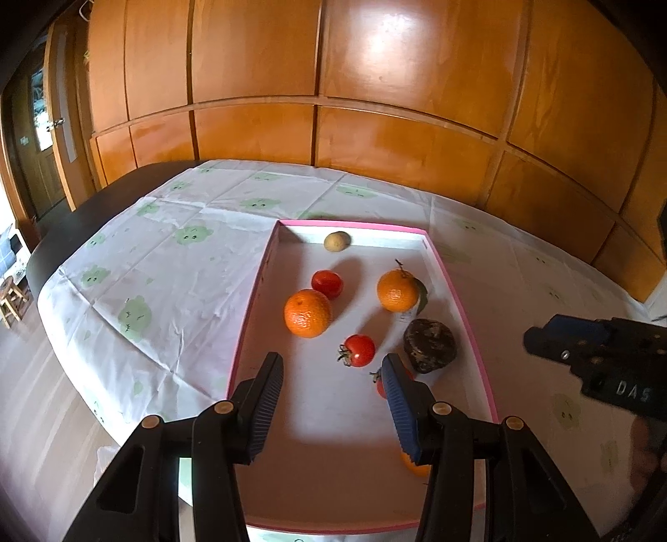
For the pink-rimmed white tray at pixel (x=250, y=317) versus the small tan fruit at pixel (x=337, y=241), closer to the camera is the pink-rimmed white tray.
From the small tan fruit at pixel (x=337, y=241) to the white tablecloth at pixel (x=167, y=267) it is 22 cm.
The 3D distance between the pink-rimmed white tray at pixel (x=250, y=317) and the dark brown fruit at pixel (x=430, y=345) comes to 15 cm.
The spot at (x=263, y=410) appears at a camera distance of 8 cm.
